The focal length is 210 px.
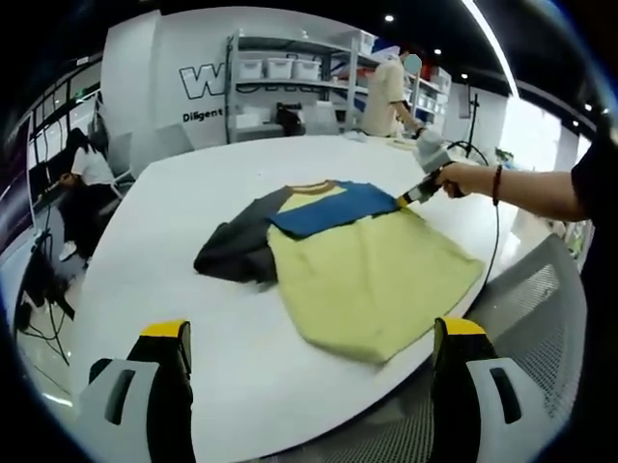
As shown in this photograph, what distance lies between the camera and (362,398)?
14.4 cm

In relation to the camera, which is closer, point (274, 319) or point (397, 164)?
point (274, 319)

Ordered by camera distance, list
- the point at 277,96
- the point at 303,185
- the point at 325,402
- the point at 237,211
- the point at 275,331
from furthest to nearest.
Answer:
the point at 277,96, the point at 303,185, the point at 237,211, the point at 275,331, the point at 325,402

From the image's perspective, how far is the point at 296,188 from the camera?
1.600 ft

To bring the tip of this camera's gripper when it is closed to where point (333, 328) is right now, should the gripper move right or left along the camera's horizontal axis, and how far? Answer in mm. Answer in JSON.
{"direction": "right", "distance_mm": 25}

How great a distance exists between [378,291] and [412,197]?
238mm

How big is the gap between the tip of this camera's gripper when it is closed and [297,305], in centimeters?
11.9

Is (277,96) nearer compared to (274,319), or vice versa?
(274,319)

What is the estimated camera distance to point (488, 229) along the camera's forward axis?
1.349ft

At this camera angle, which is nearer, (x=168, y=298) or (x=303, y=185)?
(x=168, y=298)

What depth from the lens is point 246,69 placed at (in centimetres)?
154.8

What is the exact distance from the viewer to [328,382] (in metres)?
0.160

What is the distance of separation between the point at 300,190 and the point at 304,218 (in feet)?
0.406

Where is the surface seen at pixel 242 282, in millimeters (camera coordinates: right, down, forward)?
(-96, 69, 260)

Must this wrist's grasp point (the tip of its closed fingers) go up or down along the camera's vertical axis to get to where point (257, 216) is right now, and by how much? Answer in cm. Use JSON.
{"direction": "up", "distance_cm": 7.8}

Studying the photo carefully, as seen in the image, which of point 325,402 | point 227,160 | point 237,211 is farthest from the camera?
point 227,160

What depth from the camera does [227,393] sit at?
0.456ft

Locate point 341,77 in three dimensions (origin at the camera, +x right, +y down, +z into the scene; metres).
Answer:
(0.374, -2.090, 2.200)

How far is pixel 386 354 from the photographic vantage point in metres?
0.180

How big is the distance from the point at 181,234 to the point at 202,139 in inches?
96.50

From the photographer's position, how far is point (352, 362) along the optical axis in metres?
0.179

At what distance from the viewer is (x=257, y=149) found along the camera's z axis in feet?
2.808

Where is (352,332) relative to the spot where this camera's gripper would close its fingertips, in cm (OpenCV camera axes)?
(4.6, 6.2, 8.1)

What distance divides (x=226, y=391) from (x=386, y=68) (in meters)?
1.899

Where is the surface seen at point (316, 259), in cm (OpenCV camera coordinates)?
(0.3, 4.2, 29.8)

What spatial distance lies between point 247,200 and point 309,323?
32.8 cm

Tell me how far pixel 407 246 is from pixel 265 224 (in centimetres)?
25.8
